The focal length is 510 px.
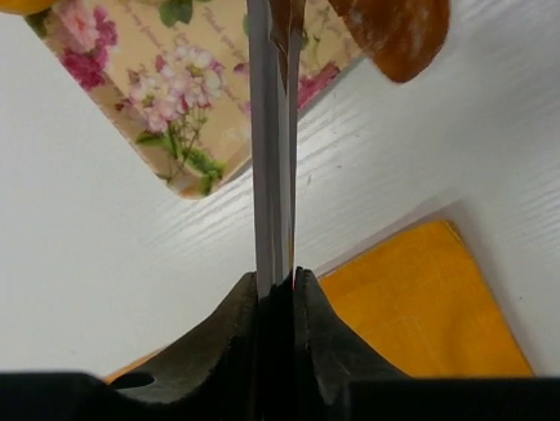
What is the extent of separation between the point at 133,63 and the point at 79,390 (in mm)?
292

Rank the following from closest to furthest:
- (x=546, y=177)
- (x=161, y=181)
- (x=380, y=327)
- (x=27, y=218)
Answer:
(x=546, y=177) → (x=380, y=327) → (x=161, y=181) → (x=27, y=218)

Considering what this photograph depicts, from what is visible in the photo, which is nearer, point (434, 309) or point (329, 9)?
point (329, 9)

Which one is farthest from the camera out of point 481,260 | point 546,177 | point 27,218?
point 27,218

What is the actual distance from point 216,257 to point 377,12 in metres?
0.210

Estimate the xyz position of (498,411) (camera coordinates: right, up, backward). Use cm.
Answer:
(1.4, -1.3, -3.2)

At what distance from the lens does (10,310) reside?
414 millimetres

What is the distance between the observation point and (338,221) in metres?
0.285

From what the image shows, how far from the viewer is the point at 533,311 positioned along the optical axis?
25.9 centimetres

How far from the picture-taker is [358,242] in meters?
0.284

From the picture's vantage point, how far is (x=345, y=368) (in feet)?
0.257

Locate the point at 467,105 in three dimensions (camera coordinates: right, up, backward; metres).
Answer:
(0.091, 0.051, -0.243)

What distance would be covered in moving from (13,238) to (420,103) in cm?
31.1

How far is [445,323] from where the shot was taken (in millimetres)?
273

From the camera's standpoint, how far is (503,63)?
0.232 m

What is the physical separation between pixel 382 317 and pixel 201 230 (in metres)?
0.122

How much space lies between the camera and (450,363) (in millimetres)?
279

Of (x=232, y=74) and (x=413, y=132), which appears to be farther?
(x=232, y=74)

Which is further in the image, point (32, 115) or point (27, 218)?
point (27, 218)

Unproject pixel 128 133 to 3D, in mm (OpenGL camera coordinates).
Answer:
(-89, 45, -302)

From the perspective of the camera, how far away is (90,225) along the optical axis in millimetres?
355

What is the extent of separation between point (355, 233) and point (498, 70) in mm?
110

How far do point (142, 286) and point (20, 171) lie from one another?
4.73 inches
